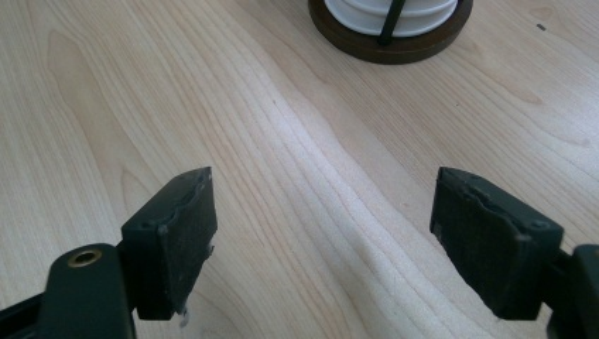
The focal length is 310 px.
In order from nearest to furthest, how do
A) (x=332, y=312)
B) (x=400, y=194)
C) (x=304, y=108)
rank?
(x=332, y=312), (x=400, y=194), (x=304, y=108)

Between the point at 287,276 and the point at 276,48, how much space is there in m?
0.141

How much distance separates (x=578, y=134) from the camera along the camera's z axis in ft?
0.570

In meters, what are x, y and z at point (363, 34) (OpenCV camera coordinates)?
(0.040, -0.083, 0.189)

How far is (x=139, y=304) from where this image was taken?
0.068 metres

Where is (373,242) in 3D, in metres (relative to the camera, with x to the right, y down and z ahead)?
(0.038, 0.037, 0.155)

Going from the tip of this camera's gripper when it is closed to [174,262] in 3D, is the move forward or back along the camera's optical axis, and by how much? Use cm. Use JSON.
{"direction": "back", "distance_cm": 4.4}

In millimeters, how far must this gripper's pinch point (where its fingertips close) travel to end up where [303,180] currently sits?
56

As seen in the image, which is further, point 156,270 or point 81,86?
point 81,86

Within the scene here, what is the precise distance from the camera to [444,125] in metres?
0.178

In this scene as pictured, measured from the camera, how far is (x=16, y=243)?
0.159 meters

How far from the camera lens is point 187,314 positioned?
0.475 ft

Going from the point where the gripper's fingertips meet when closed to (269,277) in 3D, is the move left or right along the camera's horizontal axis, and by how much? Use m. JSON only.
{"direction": "left", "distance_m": 0.023}

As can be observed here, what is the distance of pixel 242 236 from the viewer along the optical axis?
0.157m

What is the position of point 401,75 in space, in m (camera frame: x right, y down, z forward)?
(0.064, -0.058, 0.191)

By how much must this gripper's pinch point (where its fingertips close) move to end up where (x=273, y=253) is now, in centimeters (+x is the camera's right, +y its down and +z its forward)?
(-2.2, 3.6, 4.2)

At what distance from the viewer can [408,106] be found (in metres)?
0.183

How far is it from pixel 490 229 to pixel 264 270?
0.107 m

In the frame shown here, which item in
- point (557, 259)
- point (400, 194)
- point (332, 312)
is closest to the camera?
point (557, 259)

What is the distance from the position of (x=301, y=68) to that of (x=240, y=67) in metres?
0.039

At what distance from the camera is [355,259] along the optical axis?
15.2cm

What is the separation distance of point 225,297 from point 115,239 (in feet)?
0.217

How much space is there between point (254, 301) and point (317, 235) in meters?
0.044

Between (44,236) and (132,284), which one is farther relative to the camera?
(44,236)

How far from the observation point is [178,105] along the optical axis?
18.7 cm

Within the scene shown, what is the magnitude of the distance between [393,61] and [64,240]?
212 millimetres

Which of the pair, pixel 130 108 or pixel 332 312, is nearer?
pixel 332 312
